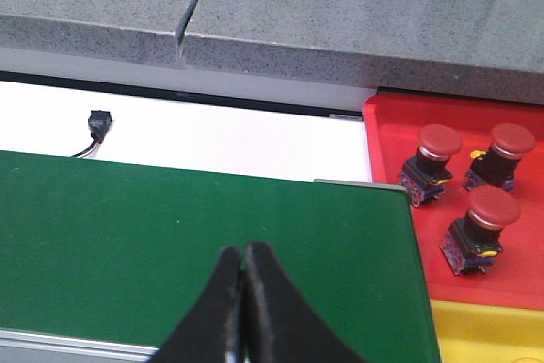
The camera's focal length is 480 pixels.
the glossy red plastic tray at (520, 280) L/R of the gripper = right
end effector to the red-domed button at (440, 141) axial = 0.303 metres
the red-domed button at (440, 141) lateral side relative to the gripper = right
fingertip advance needed to reach the glossy red plastic tray = 0.248 metres
